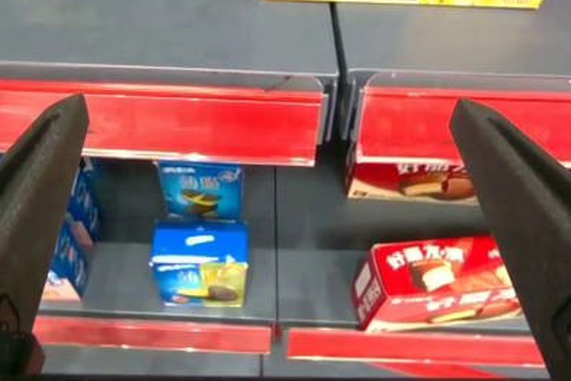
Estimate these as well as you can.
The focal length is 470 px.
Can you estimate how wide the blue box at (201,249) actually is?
0.096 metres
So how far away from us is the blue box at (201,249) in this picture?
0.473 metres
